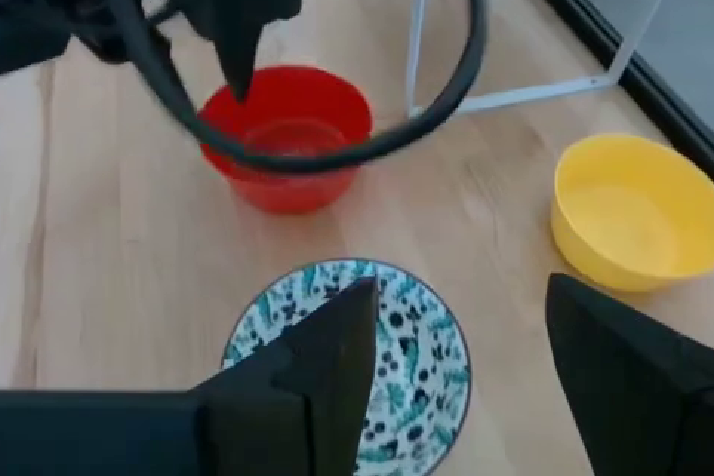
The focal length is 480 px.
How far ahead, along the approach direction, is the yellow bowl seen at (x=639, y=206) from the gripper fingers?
25.3 centimeters.
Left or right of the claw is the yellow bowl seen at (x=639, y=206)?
Right.
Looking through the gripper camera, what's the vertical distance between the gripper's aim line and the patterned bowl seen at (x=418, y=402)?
Down: 13.2 centimeters.
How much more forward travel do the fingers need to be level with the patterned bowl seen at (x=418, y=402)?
11.2 centimeters.
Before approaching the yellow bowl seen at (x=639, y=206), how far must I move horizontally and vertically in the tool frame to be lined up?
Right: 16.4 centimeters / down: 7.0 centimeters.
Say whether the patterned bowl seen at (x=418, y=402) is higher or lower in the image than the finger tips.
Lower.
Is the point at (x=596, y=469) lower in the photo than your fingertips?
Yes.
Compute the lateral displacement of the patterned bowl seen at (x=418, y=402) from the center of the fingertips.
Left: 0.7 centimeters.
